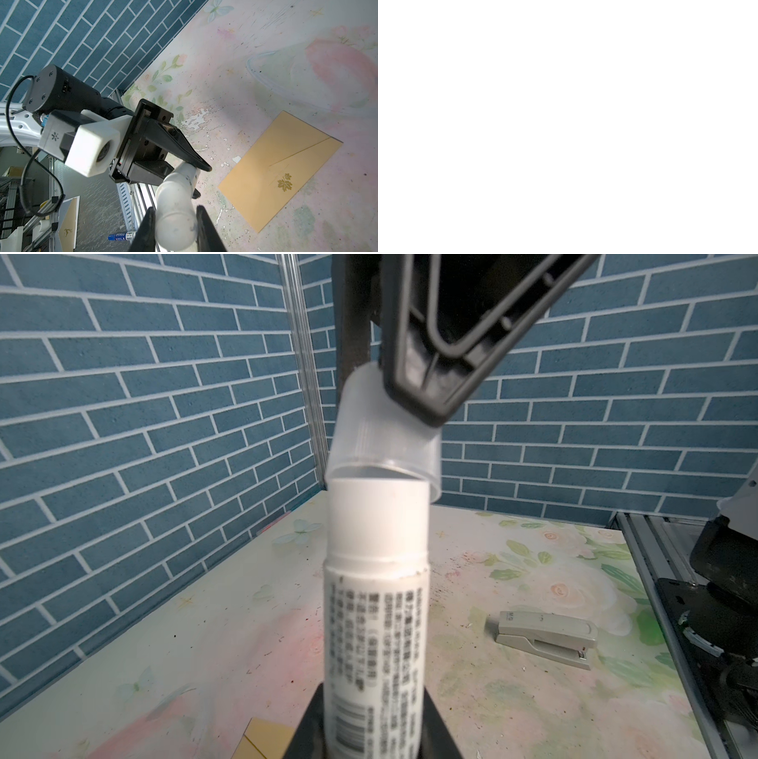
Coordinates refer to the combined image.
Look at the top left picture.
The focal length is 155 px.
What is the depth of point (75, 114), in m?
0.126
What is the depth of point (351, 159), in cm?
27.2
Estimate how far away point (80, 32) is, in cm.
51.7
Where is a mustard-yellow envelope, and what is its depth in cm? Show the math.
Location: (283, 170)
Opposite edges: (235, 208), (313, 127)
Size in the image = √((313 − 235)² + (208 − 127)²) = 112 px
Actual size ≈ 22.3 cm
Depth = focal length × actual size ÷ size in the image = 155 × 22.3 ÷ 112 = 30.9 cm
